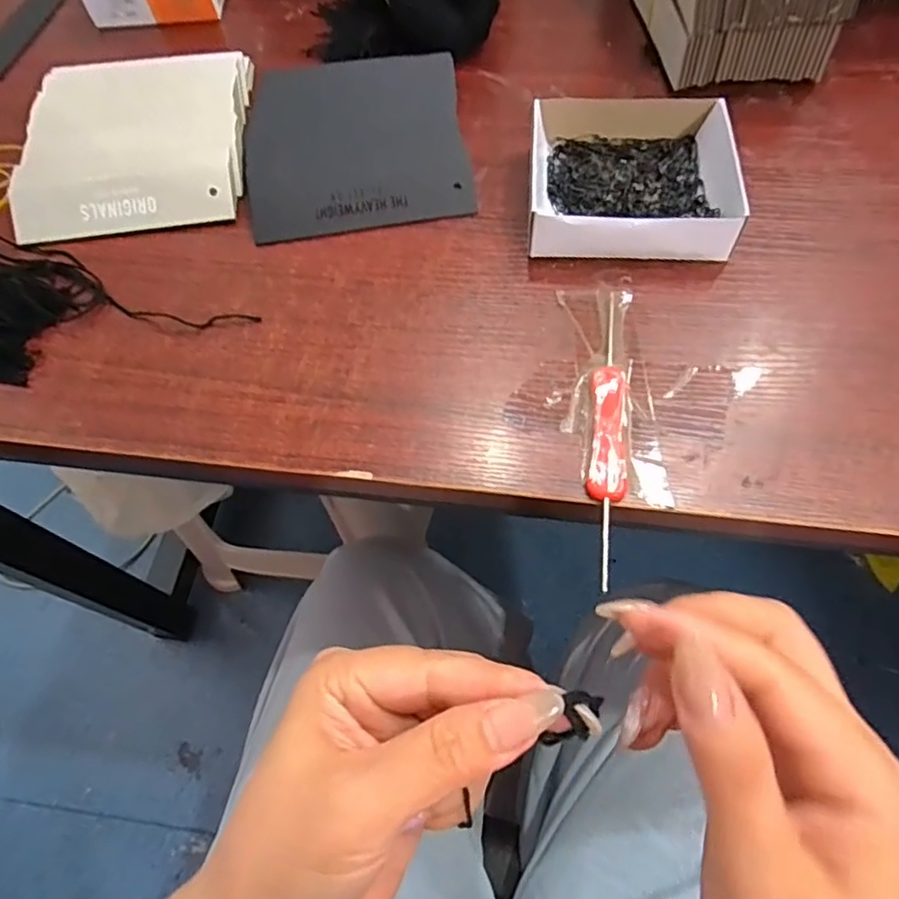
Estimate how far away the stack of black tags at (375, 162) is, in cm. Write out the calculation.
Endpoints: (245, 172), (463, 140)
True span ≈ 13.3 cm
Apparent span = √((463 - 245)² + (172 - 140)²) = 220 px
Focal length ≈ 600 px
Distance from the camera = focal length × true span / apparent span = 600 × 13.3 / 220 = 36.3 cm
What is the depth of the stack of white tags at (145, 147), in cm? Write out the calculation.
Endpoints: (12, 173), (242, 171)
True span ≈ 14.1 cm
Apparent span = √((242 - 12)² + (173 - 171)²) = 230 px
Distance from the camera = focal length × true span / apparent span = 600 × 14.1 / 230 = 36.8 cm
